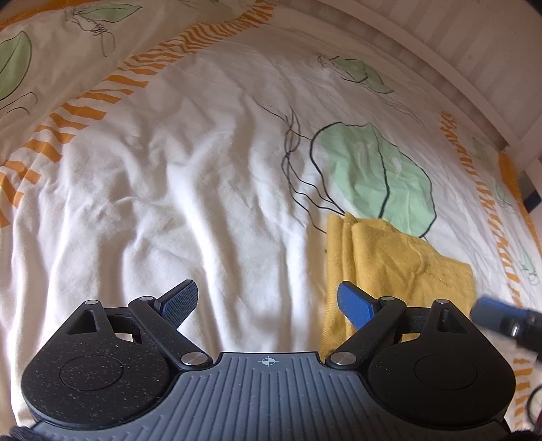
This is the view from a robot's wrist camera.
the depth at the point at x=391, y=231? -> 10.7 in, roughly.
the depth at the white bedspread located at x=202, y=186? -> 8.4 in, roughly.
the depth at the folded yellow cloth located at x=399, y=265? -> 9.0 in, roughly.
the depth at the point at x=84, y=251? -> 5.6 in, roughly.
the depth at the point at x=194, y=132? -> 10.1 in, roughly.
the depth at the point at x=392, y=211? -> 12.2 in, roughly.
